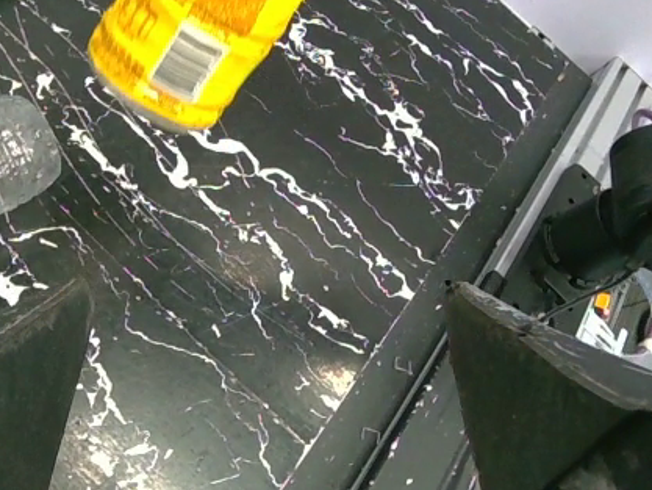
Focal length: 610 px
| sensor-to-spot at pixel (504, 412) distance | 4.4 inches |
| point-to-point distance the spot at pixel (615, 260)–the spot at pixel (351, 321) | 8.6 inches |
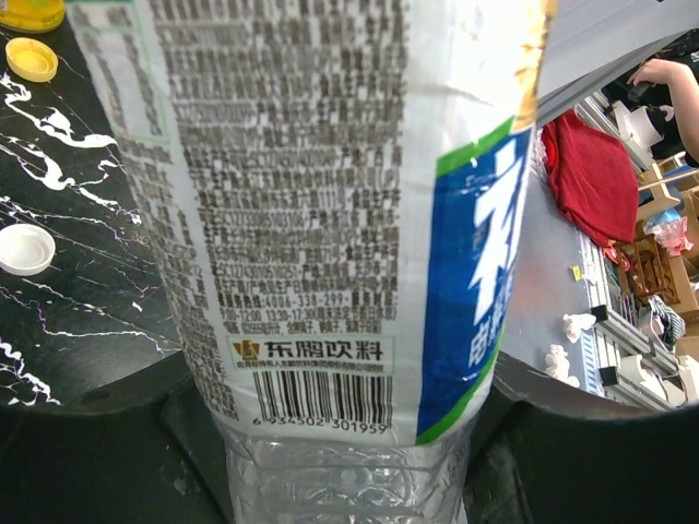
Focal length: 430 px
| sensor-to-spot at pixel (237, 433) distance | 3.2 inches |
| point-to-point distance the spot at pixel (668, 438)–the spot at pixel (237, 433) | 2.7 inches |
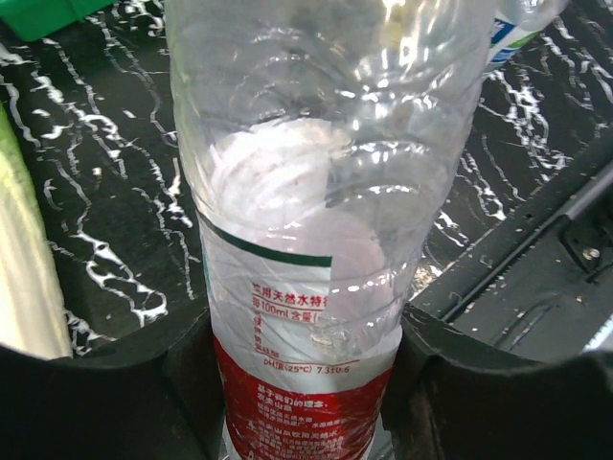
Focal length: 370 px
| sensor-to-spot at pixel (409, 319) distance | 3.7 inches |
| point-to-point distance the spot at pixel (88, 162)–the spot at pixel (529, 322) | 17.9 inches |
